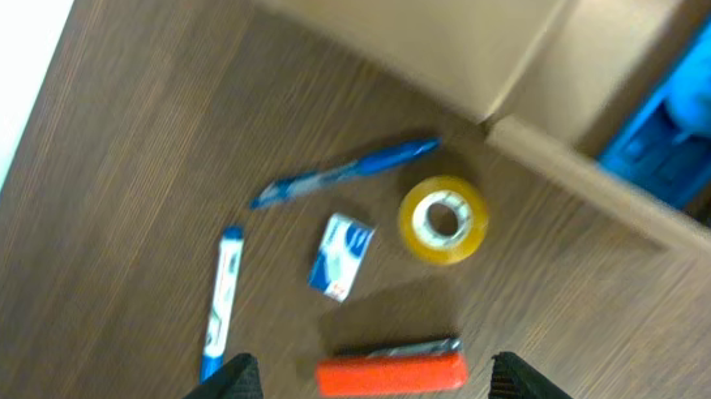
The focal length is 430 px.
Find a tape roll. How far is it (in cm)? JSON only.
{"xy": [441, 248], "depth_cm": 27.3}
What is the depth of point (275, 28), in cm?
30.0
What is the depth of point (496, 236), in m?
0.284
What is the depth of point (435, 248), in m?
0.274
